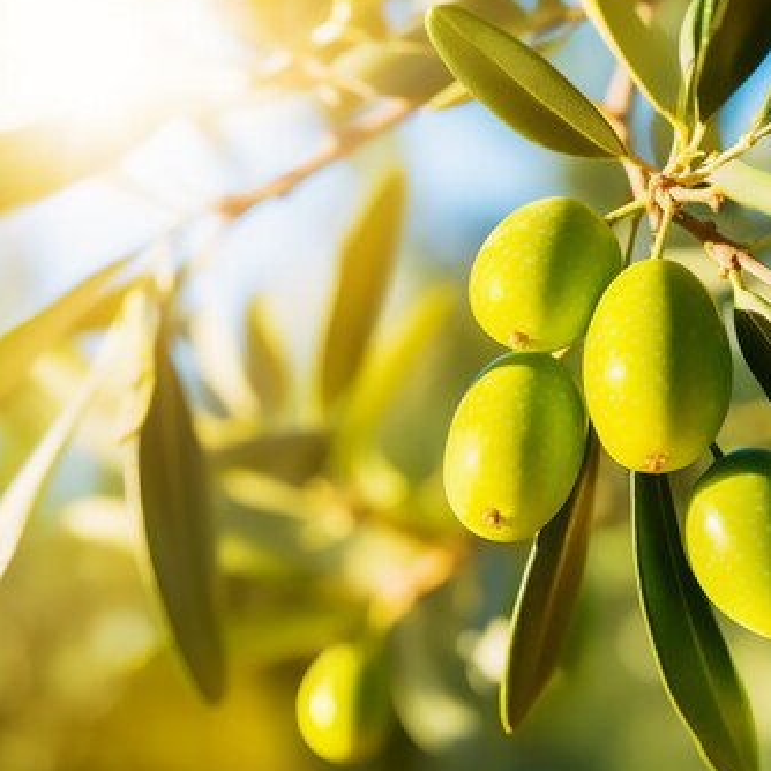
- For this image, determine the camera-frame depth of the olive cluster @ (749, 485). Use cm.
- 19.9 centimeters.
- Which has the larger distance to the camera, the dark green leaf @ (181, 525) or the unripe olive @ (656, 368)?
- The dark green leaf.
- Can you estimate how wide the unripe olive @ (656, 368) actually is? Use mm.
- 16 millimeters.
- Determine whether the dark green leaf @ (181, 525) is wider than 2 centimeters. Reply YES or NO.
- NO.
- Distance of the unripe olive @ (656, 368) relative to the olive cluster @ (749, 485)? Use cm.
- 1.9 centimeters.
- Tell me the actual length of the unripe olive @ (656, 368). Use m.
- 0.023 meters.
